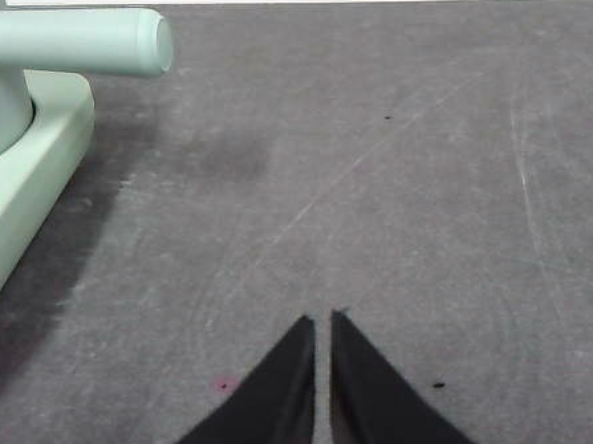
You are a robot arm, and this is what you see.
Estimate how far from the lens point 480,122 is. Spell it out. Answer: forty-three centimetres
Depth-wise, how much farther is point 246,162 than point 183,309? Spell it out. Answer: eleven centimetres
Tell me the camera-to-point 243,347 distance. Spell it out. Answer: twenty-seven centimetres
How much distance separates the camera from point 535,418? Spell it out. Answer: twenty-four centimetres
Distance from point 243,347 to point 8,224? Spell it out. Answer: twelve centimetres
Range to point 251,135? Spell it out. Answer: forty-two centimetres
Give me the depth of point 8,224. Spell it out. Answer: twenty-seven centimetres
